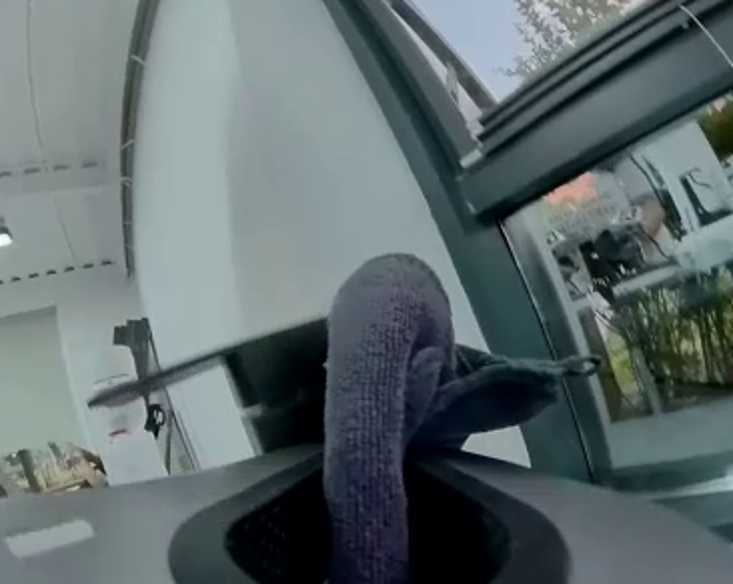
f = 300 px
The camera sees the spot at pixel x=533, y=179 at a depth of 0.347 m.
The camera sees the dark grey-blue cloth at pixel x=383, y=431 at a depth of 0.074 m.
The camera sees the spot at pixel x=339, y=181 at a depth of 0.327 m.
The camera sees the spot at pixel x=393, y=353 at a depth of 0.079 m.
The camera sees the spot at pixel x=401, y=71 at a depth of 0.435 m.
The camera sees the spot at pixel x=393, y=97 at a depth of 0.417 m.
